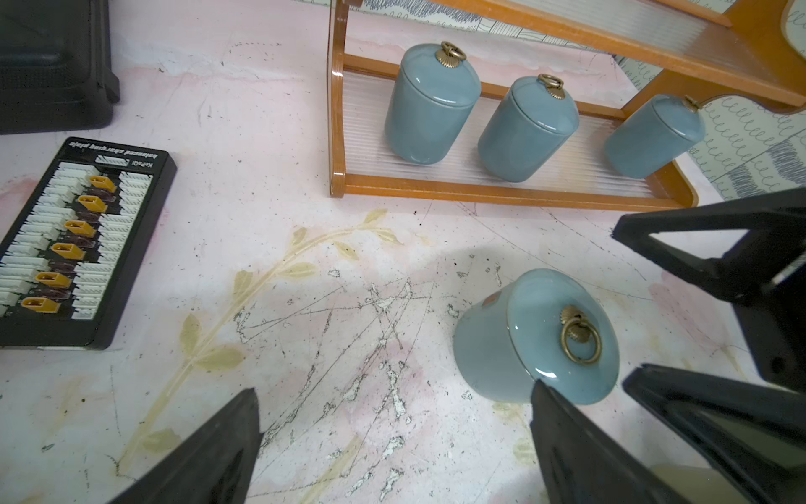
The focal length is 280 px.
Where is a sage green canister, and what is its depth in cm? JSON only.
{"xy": [533, 123], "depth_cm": 26.2}
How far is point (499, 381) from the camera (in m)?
0.192
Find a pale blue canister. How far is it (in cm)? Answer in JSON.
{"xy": [438, 85], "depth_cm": 23.3}
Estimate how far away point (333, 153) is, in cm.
24.6
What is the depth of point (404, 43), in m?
0.426
